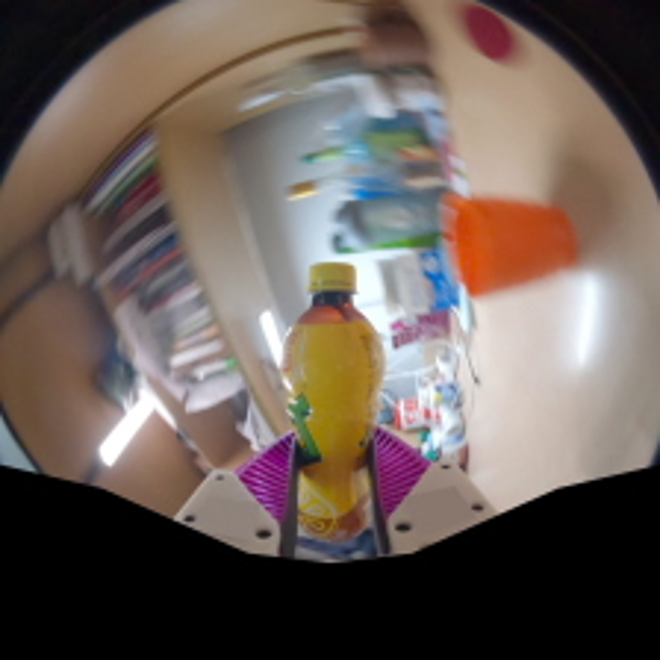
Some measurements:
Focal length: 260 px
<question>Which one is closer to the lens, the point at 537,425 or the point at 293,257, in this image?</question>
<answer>the point at 537,425</answer>
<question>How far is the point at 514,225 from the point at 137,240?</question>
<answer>58.2 centimeters</answer>
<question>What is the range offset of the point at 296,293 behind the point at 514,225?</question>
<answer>67.6 centimeters</answer>
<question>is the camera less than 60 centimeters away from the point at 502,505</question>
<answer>yes</answer>
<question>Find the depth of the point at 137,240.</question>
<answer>38.2 centimeters</answer>
